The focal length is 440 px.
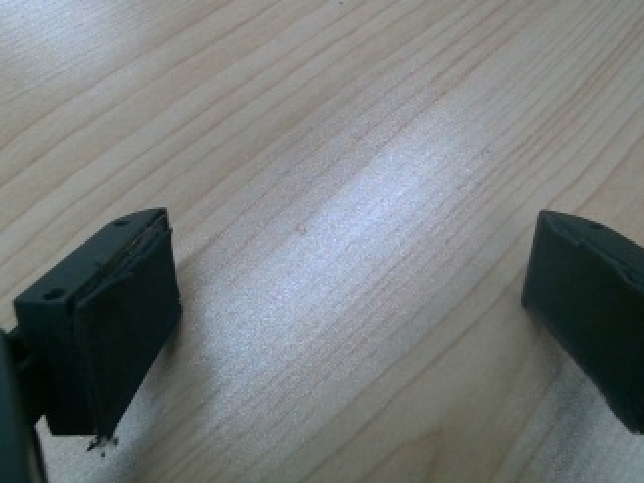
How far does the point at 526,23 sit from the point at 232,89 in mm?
101

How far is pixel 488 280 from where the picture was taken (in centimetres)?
10.8

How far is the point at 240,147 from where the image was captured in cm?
12.2

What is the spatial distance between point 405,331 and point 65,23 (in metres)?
0.142

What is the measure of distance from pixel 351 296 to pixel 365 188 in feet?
0.102

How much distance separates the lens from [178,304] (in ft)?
0.329

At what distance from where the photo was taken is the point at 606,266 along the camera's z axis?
7.1cm

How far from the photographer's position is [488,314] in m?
0.105

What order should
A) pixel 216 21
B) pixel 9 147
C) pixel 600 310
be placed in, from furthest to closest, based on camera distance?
pixel 216 21, pixel 9 147, pixel 600 310

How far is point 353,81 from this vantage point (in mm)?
134

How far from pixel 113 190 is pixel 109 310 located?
0.057 metres

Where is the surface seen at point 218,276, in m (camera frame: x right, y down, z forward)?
(-0.025, 0.009, 0.106)

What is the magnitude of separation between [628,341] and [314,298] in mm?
62

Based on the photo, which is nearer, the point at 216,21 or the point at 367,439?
the point at 367,439

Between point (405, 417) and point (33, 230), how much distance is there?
10.1 cm

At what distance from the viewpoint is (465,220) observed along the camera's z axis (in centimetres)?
11.5

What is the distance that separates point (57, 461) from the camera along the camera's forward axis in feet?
0.283

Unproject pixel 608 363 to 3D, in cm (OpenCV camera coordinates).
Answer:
(4.8, 2.1, 7.3)

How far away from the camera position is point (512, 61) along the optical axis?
0.139 metres

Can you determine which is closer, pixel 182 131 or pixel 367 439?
pixel 367 439

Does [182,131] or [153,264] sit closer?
[153,264]

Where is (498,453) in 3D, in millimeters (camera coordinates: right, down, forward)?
(37, 45, 92)

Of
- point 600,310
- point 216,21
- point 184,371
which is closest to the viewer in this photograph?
point 600,310
